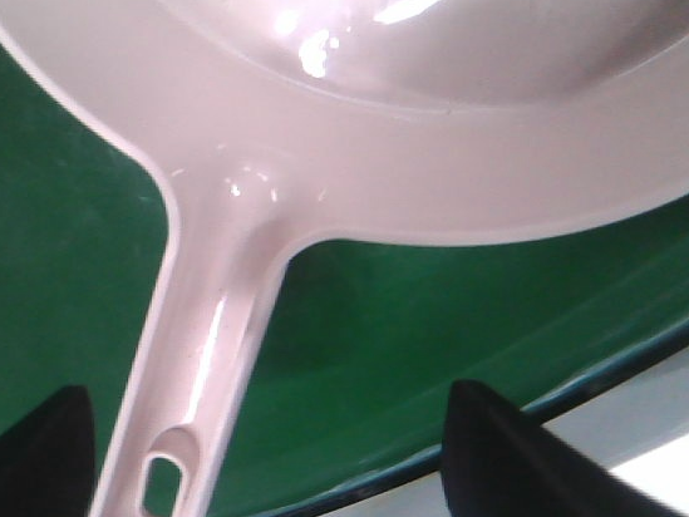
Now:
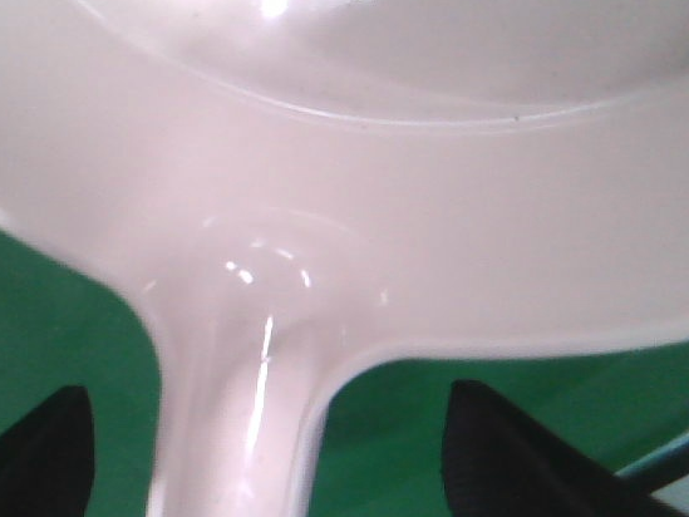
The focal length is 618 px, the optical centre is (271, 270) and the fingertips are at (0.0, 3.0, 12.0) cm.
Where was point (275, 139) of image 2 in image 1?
[273, 100]
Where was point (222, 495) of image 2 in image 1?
[193, 352]
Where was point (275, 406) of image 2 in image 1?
[241, 283]
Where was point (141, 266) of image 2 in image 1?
[172, 160]
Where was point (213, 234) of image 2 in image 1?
[222, 155]
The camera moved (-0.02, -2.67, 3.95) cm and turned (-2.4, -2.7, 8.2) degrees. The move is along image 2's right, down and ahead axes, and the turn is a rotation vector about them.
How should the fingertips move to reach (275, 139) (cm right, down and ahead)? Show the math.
Same point in image 1: (273, 100)
Lens distortion: small
Corrected for the turn = (273, 100) rotated by (2.4, 2.7, -8.2) degrees = (276, 71)
Parallax in y = 71 - 139 = -68 px
Pixels from centre = 71 - 270 = -199 px
Depth = (focal length * move down - pixels from centre * move ahead) / parallax = (618 * (-2.67) - (-199) * 3.95) / (-68) = (-1650.06 - (-786.05)) / (-68) = -864.01 / (-68) = 12.7 cm
Right of the camera = (x - centre x) * depth / focal length = (275 - 271) * 12.7 / 618 = 0.1 cm
Down from the camera = (y - centre y) * depth / focal length = (139 - 270) * 12.7 / 618 = -2.7 cm
From the fingertips = (right, down, depth) - fingertips = (0.1, -2.7, 12.7) - (0.0, 3.0, 12.0) = (0.1, -5.7, 0.7) cm
Would the fingertips close on that exact spot? no
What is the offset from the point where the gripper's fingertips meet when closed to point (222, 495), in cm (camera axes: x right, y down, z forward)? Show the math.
Same point in image 1: (193, 352)
Lens distortion: small
Corrected for the turn = (193, 352) rotated by (2.4, 2.7, -8.2) degrees = (233, 334)
Parallax in y = 334 - 495 = -161 px
Pixels from centre = 334 - 270 = 64 px
Depth = (focal length * move down - pixels from centre * move ahead) / parallax = (618 * (-2.67) - 64 * 3.95) / (-161) = (-1650.06 - 252.8) / (-161) = -1902.86 / (-161) = 11.8 cm
Right of the camera = (x - centre x) * depth / focal length = (222 - 271) * 11.8 / 618 = -0.9 cm
Down from the camera = (y - centre y) * depth / focal length = (495 - 270) * 11.8 / 618 = 4.3 cm
From the fingertips = (right, down, depth) - fingertips = (-0.9, 4.3, 11.8) - (0.0, 3.0, 12.0) = (-0.9, 1.3, -0.2) cm
Would the fingertips close on that exact spot? maybe
